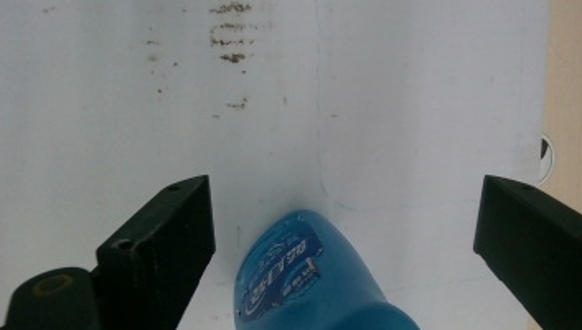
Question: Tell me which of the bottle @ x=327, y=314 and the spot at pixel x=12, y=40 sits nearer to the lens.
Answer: the bottle @ x=327, y=314

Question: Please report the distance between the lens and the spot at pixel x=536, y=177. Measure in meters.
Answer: around 0.306 meters

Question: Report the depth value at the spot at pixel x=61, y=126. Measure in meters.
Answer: around 0.251 meters

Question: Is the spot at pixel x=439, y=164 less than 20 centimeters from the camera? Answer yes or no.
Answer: no

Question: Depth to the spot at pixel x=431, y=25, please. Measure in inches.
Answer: around 11.0 inches

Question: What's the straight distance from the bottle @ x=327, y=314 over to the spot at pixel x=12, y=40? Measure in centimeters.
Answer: around 25.9 centimeters

